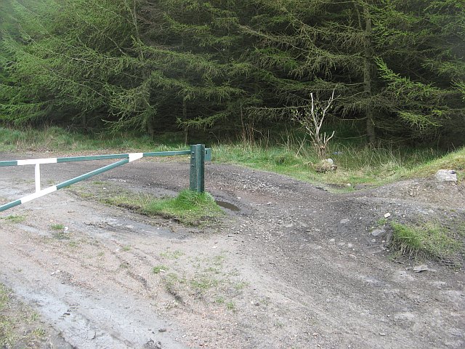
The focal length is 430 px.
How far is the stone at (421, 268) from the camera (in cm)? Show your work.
Opposite edges: (412, 270), (427, 266)
True size: about 15.2 cm
Size in the image = sqrt((427 - 412)^2 + (270 - 266)^2) = 16 px
Distance from the camera = focal length * true size / size in the image = 430 * 15.2 / 16 = 408.5 cm
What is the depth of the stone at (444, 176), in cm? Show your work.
Opposite edges: (434, 175), (457, 175)
True size: about 34.0 cm
Size in the image = 457 - 434 = 23 px
Distance from the camera = focal length * true size / size in the image = 430 * 34.0 / 23 = 635.7 cm
